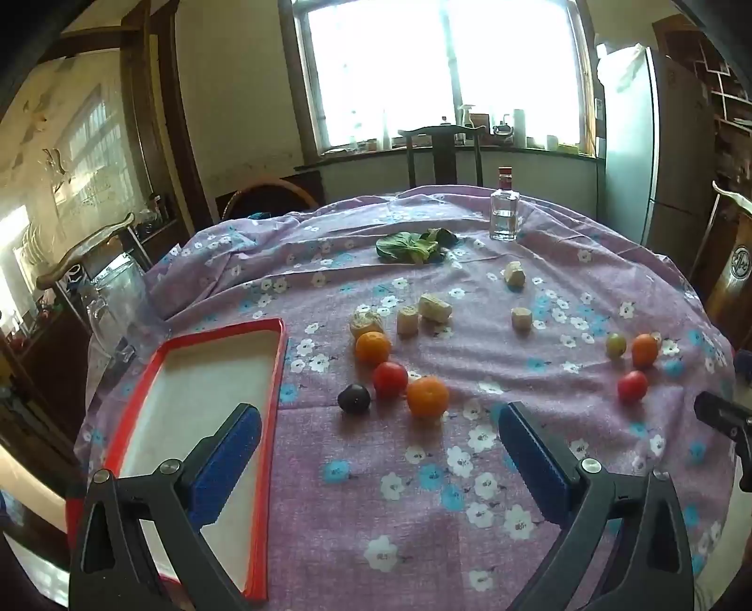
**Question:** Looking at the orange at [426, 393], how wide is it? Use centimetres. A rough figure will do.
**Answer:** About 3 cm.

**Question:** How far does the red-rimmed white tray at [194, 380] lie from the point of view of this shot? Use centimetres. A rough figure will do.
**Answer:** About 30 cm.

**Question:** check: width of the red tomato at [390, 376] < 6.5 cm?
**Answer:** Yes.

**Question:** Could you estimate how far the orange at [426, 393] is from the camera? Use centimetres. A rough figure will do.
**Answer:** About 23 cm.

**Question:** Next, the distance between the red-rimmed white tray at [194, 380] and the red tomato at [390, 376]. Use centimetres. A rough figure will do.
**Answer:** About 25 cm.

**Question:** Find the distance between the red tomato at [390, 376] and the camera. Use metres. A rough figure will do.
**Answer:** About 0.25 m.

